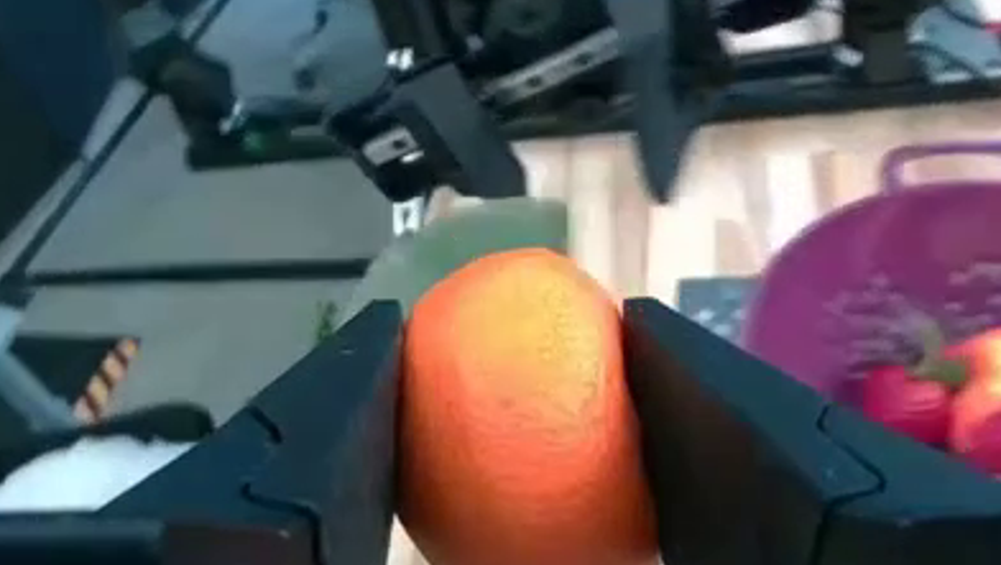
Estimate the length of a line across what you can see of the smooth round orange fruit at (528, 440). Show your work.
Physical size ≈ 2.6 cm
Endpoints: (398, 463), (635, 423)
Size in the image = √((635 - 398)² + (463 - 423)²) = 240 px
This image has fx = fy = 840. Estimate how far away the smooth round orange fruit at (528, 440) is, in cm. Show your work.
Distance from the camera = focal length · physical size / size in the image = 840 · 2.6 / 240 = 9.1 cm
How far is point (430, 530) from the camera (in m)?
0.091
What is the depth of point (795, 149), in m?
0.634
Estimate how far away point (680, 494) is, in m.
0.085
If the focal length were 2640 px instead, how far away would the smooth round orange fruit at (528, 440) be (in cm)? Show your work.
Distance from the camera = focal length · physical size / size in the image = 2640 · 2.6 / 240 = 28.6 cm
